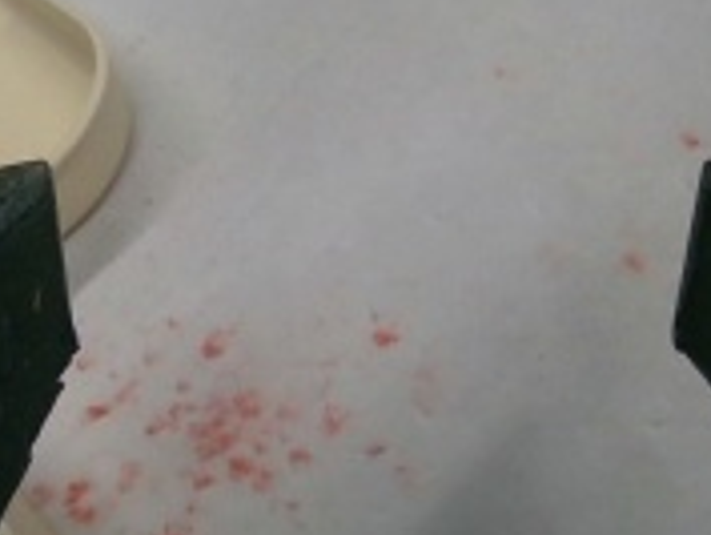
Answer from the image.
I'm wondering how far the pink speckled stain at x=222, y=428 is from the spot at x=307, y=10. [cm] 10.6 cm
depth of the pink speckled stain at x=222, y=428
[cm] 15.4 cm
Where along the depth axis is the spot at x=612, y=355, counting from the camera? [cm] 14.7 cm
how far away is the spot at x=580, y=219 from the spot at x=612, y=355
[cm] 2.8 cm
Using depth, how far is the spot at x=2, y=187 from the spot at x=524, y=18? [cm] 13.1 cm
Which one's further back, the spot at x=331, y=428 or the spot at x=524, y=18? the spot at x=524, y=18
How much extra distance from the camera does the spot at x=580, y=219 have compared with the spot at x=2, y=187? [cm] 6.6 cm
